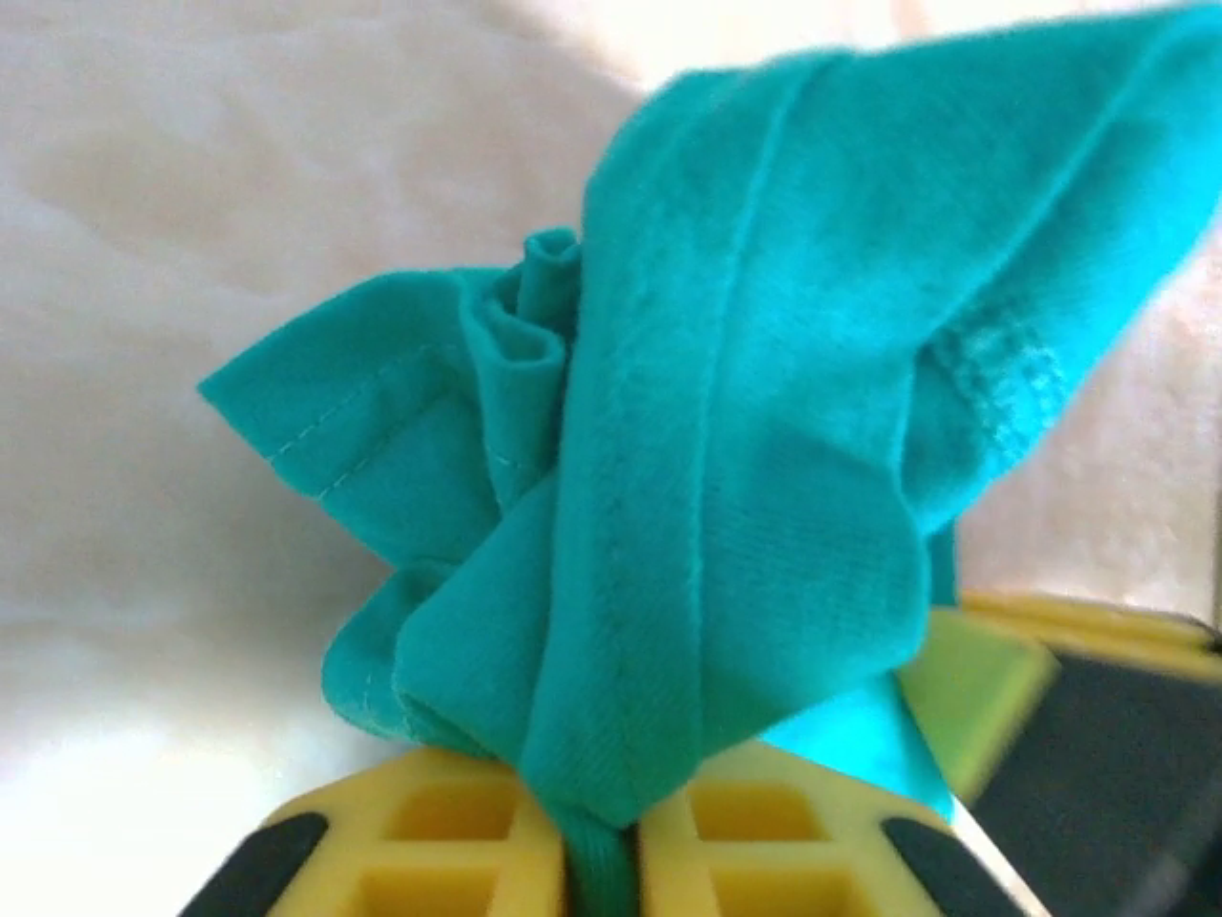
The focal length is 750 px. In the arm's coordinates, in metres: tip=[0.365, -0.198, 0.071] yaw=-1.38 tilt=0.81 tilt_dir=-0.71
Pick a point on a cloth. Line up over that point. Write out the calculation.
Cloth: at (655, 463)
Spot straight below the gripper: (412, 655)
Gap right in the picture ~ -0.014 m, ignoring height (the point only appears right of the landing spot because of the viewpoint)
Gap up in the picture ~ 0.034 m
Picture right, in the arm's axes = (cos(yaw), sin(yaw)) = (cos(-1.38), sin(-1.38)) = (0.190, -0.982)
Picture up, in the arm's axes = (-sin(yaw), cos(yaw)) = (0.982, 0.190)
Move = gap right * picture right + gap up * picture up = -0.014 * (0.190, -0.982) + 0.034 * (0.982, 0.190) = (0.031, 0.020) m
New position = tip + move = (0.365, -0.198) + (0.031, 0.020) = (0.396, -0.178) m
Distance to move = sqrt(0.031**2 + 0.020**2) = 0.037 m
Lined up to begin with (within 0.02 m)? 0.037 >= 0.02, so no
